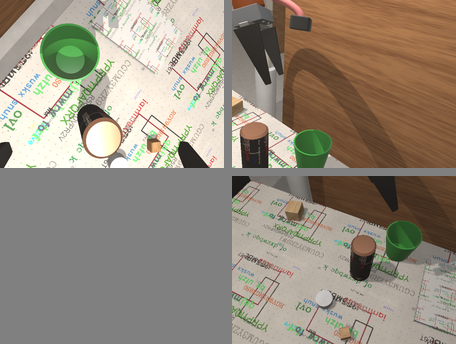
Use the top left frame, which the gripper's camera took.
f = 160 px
Out of the can at (98, 132) and the cylinder at (117, 161), which is closer in?
1) the cylinder
2) the can
2
What depth would a depth sensor at the camera report for the cup at (69, 52)?
1) 19 cm
2) 31 cm
3) 51 cm
2
Quick sanity check: point (151, 121) more than 20 cm out from the camera?
1) Yes
2) No
1
What distance separates point (161, 114) from the camera?
1) 4 cm
2) 17 cm
3) 37 cm
4) 8 cm
3
how far away is point (99, 81) from the camera in this shot
1) 71 cm
2) 33 cm
3) 152 cm
4) 16 cm
2
Point (27, 45): more than 60 cm from the lens or not?
1) No
2) Yes
2
Find out if the book at (138, 31) is farther than 20 cm from the camera
1) No
2) Yes
2
I want to know how far the can at (98, 132) is from point (111, 33).
1) 32 cm
2) 21 cm
3) 13 cm
2
